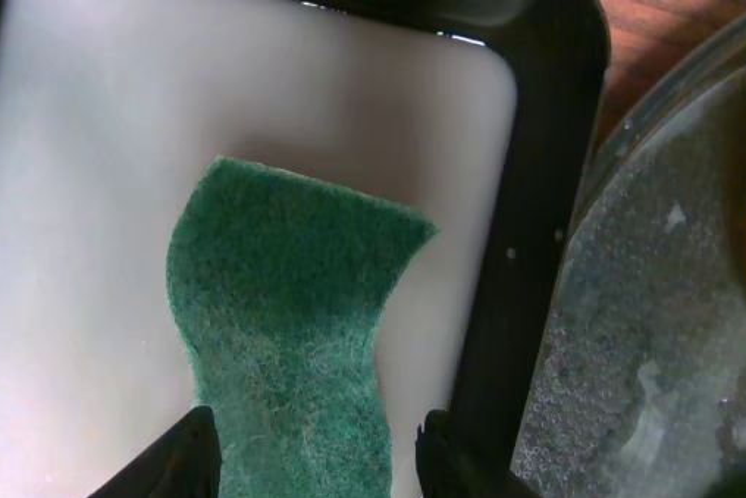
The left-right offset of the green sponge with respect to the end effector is 0.7cm left.
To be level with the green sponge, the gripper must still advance 4.7cm.
